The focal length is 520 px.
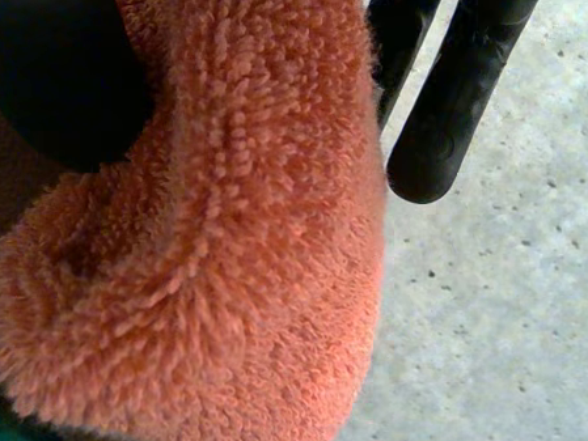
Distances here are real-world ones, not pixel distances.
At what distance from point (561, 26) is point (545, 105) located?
104 millimetres

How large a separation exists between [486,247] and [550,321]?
0.312ft

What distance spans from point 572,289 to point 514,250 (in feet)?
0.232

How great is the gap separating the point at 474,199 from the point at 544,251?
0.290 feet

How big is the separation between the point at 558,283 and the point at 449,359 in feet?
0.463

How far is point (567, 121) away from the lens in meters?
0.583

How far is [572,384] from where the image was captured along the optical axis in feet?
1.748

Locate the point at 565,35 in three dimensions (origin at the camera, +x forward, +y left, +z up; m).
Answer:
(0.602, -0.315, 0.215)

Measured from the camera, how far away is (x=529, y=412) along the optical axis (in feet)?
1.718

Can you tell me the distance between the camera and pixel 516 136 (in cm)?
57.4

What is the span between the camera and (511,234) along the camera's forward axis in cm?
55.4

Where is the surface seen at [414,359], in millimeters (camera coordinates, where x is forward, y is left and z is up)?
(522, -117, -136)

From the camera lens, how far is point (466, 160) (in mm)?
565

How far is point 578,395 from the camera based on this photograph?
531 mm

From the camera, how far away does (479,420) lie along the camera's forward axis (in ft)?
1.700

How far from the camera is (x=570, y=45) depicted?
60.1 cm

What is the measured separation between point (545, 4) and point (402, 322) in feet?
1.349

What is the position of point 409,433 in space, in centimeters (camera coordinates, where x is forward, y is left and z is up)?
(51.0, -10.9, -20.3)
